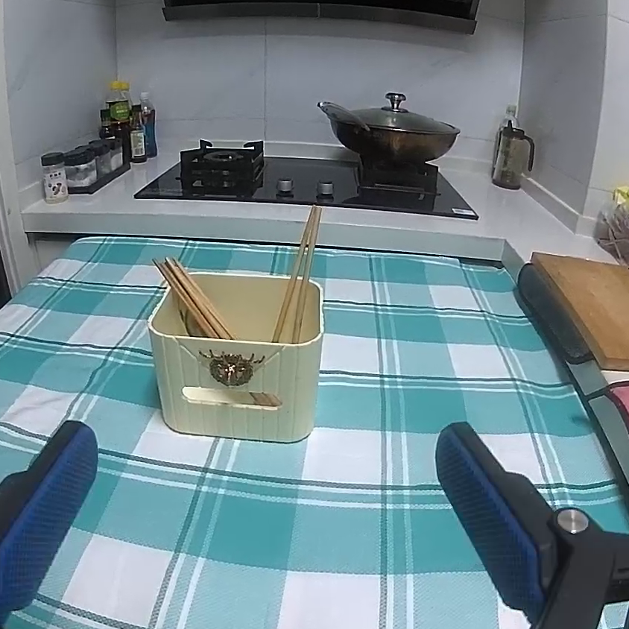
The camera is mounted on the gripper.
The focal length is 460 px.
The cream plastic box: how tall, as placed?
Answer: 0.120 metres.
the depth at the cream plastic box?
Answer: 0.418 metres.
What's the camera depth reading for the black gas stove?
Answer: 1.067 metres.
